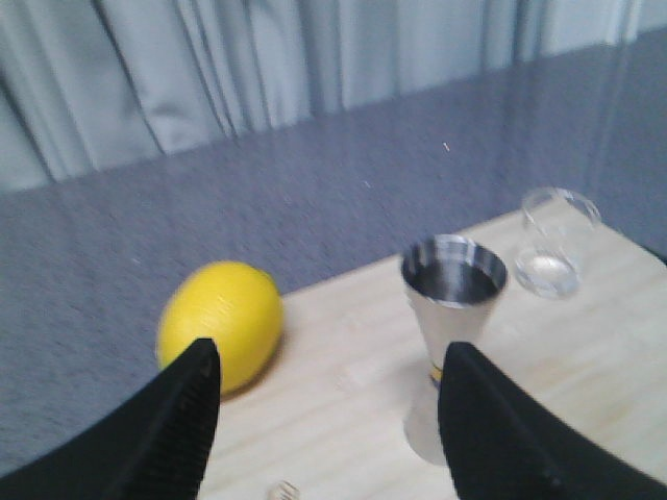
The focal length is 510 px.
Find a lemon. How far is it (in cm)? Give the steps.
Position in the image: (227, 302)
Edge pixels: (169, 301), (275, 345)
Size in pixels = √((275 - 169)² + (345 - 301)²) = 115 px
Real size ≈ 6.8 cm
Depth = focal length × real size / size in pixels = 510 × 6.8 / 115 = 30.2 cm
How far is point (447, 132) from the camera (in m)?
0.65
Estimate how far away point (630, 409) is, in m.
0.30
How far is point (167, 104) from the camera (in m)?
0.60
